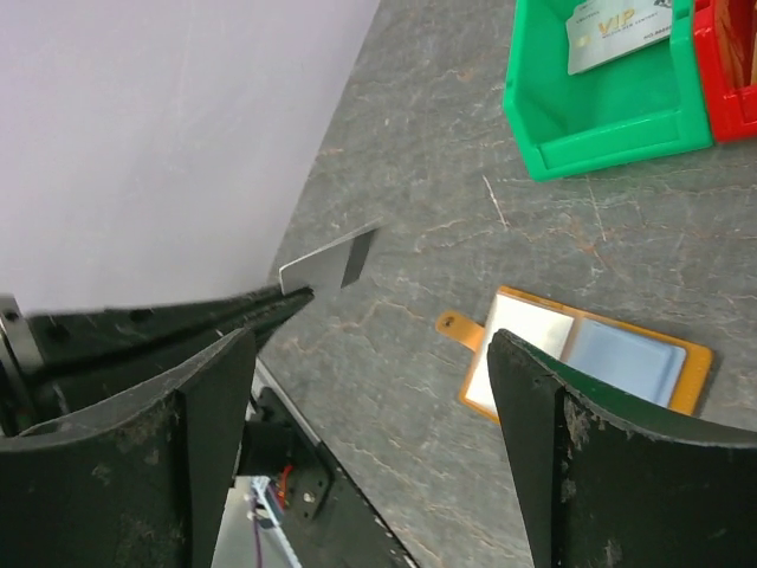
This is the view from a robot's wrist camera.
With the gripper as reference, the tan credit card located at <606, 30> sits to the right.
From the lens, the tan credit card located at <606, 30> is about 356 mm away.
